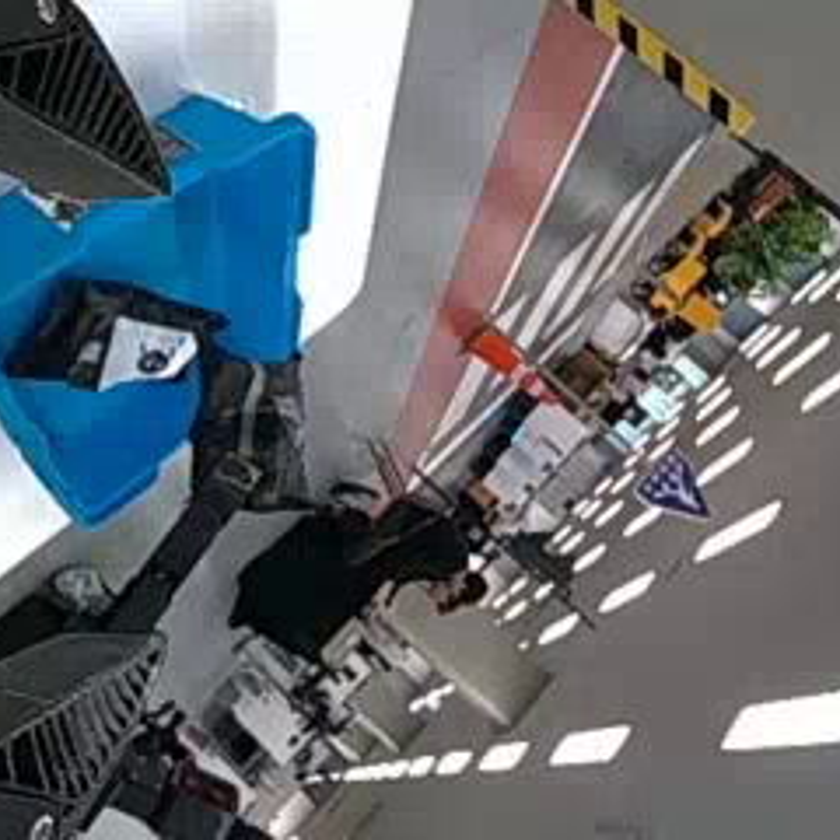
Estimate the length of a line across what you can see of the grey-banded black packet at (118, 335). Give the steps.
True span ≈ 6.9 cm
Edge pixels: (110, 386), (127, 286)
Span in pixels = √((127 - 110)² + (386 - 286)²) = 101 px
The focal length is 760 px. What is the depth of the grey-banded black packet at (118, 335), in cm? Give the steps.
Distance = focal length · true span / span in pixels = 760 · 6.9 / 101 = 51.9 cm
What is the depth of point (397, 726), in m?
8.74
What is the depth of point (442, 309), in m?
4.30
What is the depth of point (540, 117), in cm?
333.5
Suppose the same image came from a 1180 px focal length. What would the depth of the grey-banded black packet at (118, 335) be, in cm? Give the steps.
Distance = focal length · true span / span in pixels = 1180 · 6.9 / 101 = 80.6 cm
